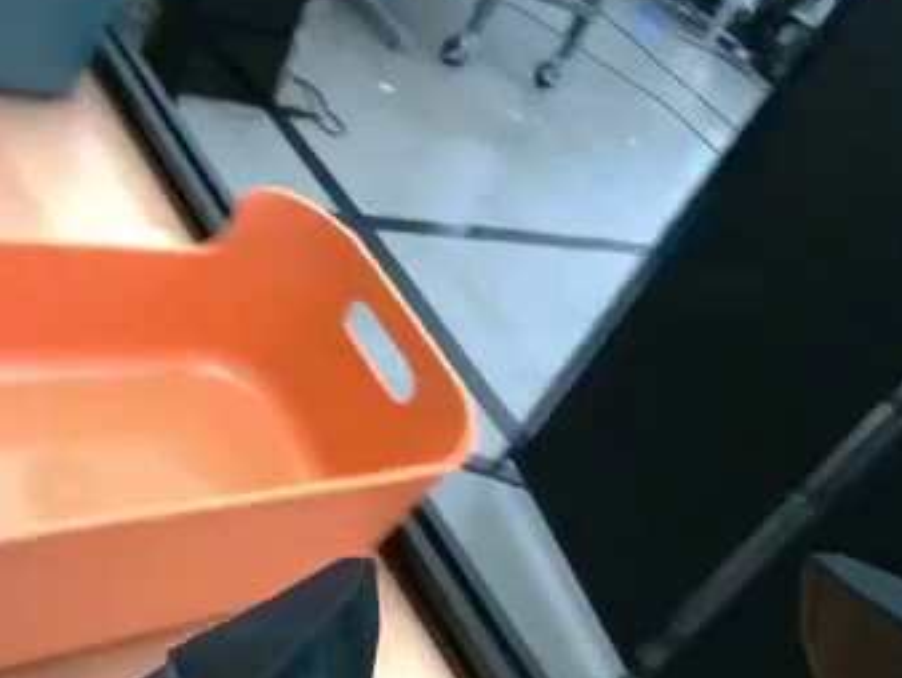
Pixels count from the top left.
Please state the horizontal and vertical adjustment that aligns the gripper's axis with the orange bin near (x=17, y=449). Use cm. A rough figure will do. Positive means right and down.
(-17, 4)

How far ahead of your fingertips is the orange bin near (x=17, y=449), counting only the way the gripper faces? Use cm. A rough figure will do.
17

